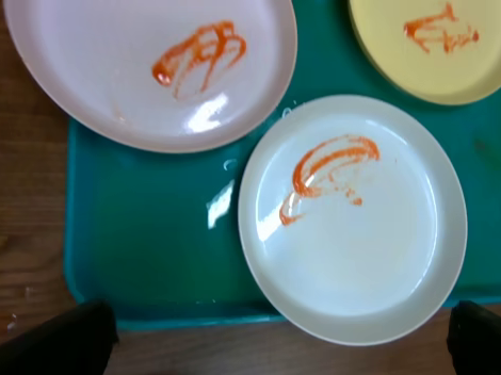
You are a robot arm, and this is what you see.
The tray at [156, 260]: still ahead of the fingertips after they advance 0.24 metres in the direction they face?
No
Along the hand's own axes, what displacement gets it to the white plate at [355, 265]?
Right by 0.060 metres, down by 0.104 metres and forward by 0.155 metres
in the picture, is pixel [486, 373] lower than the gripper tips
Yes
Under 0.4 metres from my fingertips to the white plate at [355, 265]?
Yes
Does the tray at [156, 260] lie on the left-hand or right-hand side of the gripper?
Left
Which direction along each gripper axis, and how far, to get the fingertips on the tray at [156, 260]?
Left by 0.089 metres, down by 0.079 metres and forward by 0.128 metres
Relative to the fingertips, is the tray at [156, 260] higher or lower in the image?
Higher
